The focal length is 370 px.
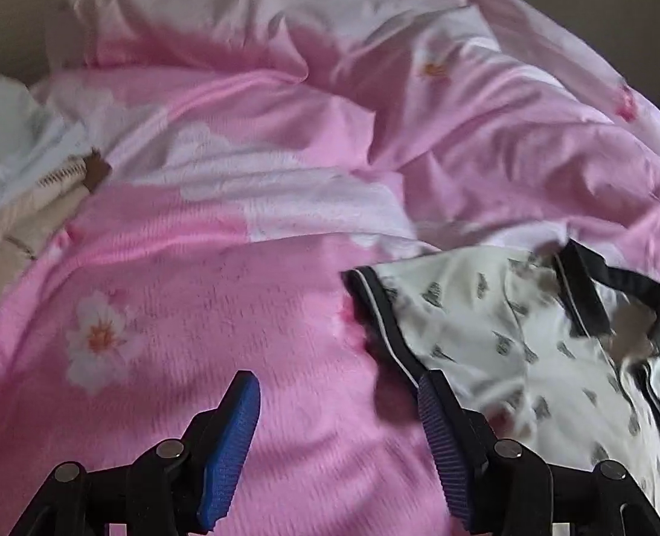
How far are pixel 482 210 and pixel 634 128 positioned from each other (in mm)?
395

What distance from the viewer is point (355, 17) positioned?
42.4 cm

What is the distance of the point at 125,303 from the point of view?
7.58 inches

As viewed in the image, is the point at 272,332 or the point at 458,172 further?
the point at 458,172

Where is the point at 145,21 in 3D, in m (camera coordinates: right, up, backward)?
(-0.252, 0.338, -0.378)

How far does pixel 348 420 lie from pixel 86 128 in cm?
37.8

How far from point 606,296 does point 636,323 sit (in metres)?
0.05

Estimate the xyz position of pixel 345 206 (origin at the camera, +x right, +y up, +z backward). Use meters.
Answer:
(0.013, 0.052, -0.313)

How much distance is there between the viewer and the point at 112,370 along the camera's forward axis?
0.542 ft

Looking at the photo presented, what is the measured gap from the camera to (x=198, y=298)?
203 millimetres

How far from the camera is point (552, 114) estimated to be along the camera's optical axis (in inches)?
15.54

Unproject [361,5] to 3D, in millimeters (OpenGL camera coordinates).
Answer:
(41, 369, -425)

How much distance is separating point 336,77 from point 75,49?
1.375 ft

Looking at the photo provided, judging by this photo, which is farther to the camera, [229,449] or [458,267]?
[458,267]

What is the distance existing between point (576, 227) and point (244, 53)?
1.472ft

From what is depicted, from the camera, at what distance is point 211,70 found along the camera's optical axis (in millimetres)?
410

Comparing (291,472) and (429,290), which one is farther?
(429,290)

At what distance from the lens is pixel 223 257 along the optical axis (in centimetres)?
23.2

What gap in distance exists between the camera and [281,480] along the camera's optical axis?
150mm

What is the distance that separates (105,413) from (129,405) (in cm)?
1.4

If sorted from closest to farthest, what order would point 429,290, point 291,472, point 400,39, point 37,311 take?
1. point 291,472
2. point 37,311
3. point 429,290
4. point 400,39

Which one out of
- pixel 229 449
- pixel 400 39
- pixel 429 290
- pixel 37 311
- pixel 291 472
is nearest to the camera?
pixel 229 449

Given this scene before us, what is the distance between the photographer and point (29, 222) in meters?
0.21
